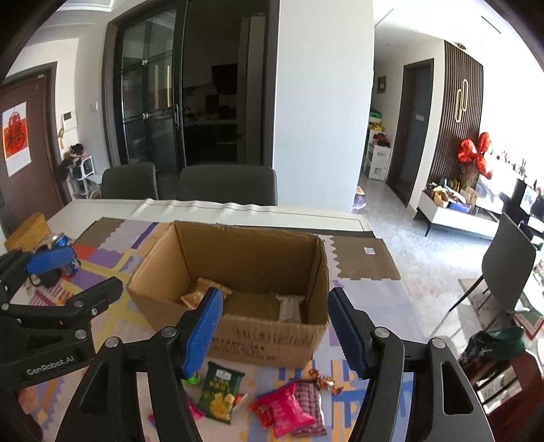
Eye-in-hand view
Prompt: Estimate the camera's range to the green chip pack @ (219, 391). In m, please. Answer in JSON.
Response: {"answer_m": 0.205}

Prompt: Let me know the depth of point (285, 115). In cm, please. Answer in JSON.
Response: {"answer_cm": 114.1}

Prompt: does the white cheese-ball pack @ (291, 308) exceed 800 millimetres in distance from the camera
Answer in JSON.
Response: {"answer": false}

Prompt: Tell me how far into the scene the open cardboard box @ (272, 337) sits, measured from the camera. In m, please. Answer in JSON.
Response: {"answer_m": 0.191}

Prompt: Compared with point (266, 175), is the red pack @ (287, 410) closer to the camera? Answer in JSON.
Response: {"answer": true}

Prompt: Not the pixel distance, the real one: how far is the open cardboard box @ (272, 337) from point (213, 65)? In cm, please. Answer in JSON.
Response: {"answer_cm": 373.4}

